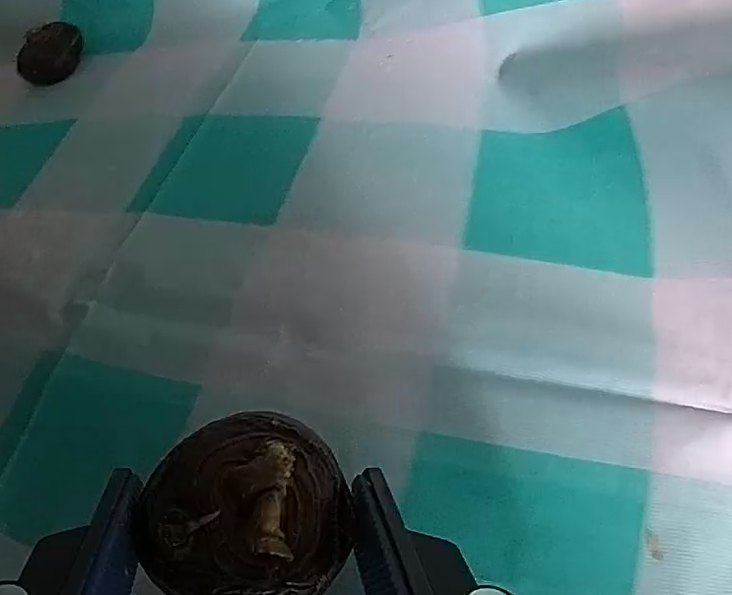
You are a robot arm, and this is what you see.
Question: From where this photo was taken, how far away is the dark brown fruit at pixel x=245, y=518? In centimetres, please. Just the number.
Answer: 9.4

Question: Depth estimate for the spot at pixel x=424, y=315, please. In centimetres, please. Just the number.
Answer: 15.4

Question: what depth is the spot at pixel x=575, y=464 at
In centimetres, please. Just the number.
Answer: 12.6

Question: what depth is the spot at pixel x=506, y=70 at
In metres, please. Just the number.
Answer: 0.207

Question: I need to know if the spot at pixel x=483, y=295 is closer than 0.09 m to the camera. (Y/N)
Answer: N

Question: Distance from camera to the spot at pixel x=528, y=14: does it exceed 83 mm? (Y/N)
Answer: Y

